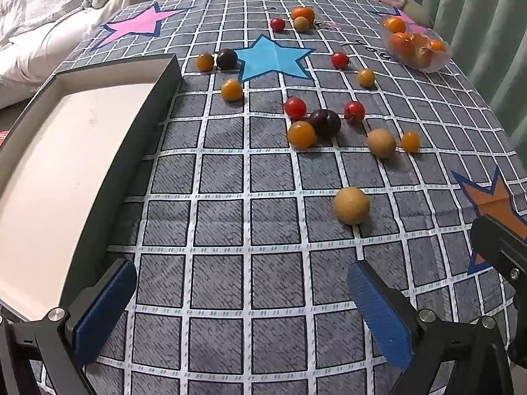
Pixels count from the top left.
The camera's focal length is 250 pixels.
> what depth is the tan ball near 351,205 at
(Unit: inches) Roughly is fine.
6 in
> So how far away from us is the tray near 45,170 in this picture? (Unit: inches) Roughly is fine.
8 in
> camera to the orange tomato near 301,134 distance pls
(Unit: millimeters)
199 mm
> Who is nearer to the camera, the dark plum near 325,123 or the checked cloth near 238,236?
the checked cloth
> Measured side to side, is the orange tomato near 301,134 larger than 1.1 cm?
yep
